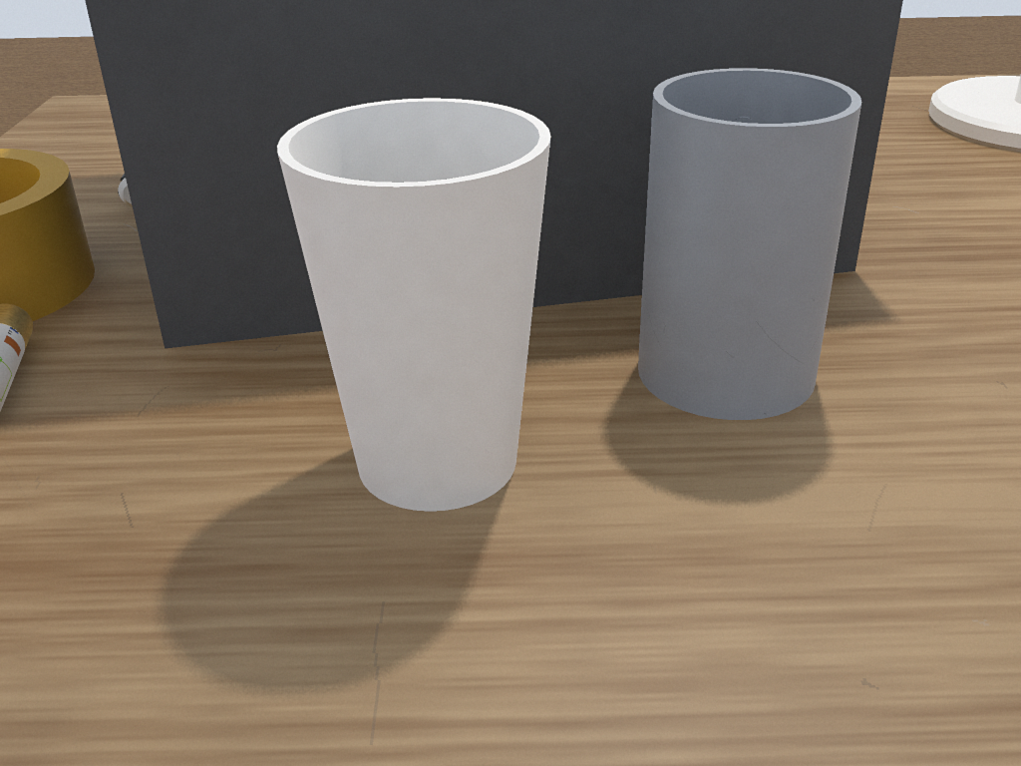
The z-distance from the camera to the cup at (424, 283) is 266 mm.
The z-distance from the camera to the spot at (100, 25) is 342 mm.
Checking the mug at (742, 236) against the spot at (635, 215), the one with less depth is the mug at (742, 236).
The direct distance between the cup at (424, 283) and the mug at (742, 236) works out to 112 mm.
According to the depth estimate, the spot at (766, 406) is 354 mm from the camera.
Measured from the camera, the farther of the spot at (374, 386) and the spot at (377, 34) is the spot at (377, 34).
